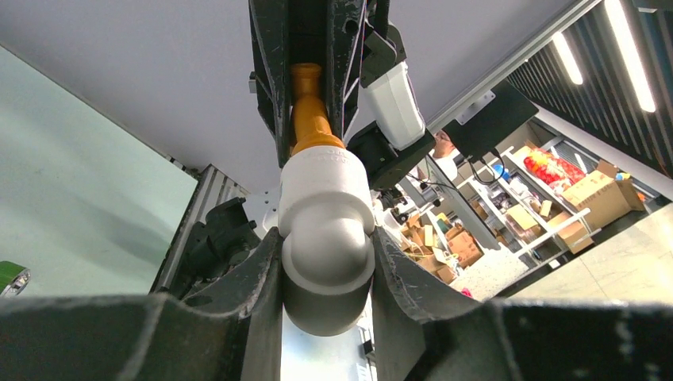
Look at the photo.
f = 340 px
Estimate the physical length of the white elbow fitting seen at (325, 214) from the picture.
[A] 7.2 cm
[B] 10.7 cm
[A] 7.2 cm
